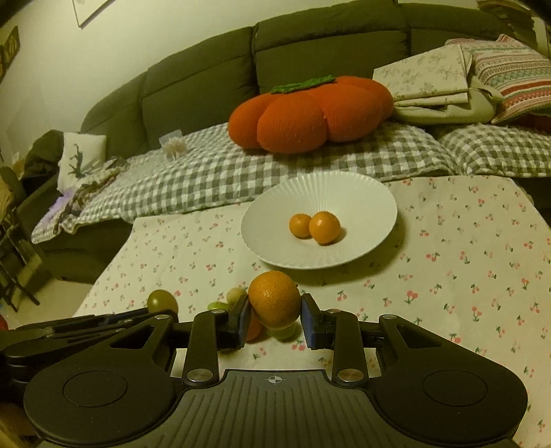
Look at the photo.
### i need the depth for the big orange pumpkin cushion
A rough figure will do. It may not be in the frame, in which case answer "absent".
0.40 metres.

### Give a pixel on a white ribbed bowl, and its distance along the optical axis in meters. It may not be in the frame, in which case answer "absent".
<276, 234>, 0.36 metres

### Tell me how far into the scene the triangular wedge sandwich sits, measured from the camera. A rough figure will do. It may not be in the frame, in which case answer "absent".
absent

